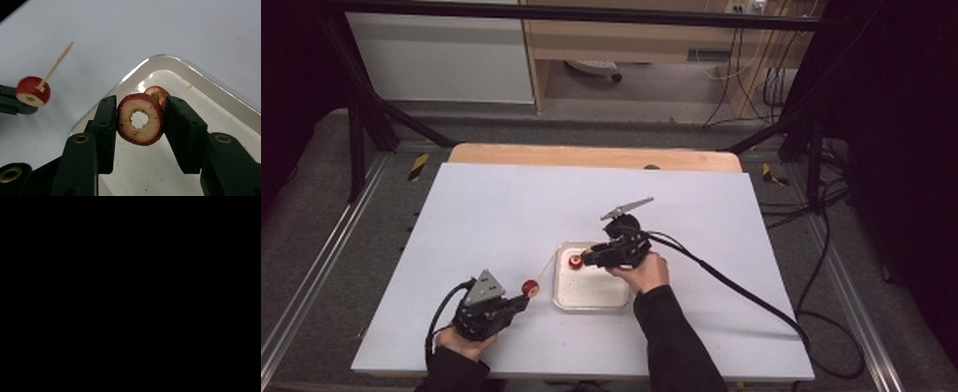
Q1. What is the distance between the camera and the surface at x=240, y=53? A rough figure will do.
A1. 0.18 m

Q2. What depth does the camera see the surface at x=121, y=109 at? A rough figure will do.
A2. 0.08 m

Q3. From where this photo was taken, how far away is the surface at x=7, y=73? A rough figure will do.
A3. 0.29 m

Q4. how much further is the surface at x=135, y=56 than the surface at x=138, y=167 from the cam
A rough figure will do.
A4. 0.06 m

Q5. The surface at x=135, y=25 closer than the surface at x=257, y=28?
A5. no

